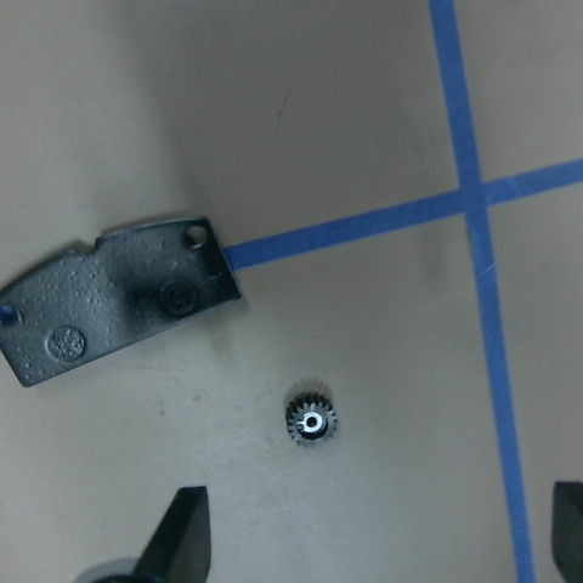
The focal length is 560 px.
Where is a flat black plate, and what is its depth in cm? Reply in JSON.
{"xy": [113, 298], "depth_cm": 21.5}
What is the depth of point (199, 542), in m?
0.136
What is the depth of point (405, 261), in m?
0.246
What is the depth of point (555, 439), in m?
0.282
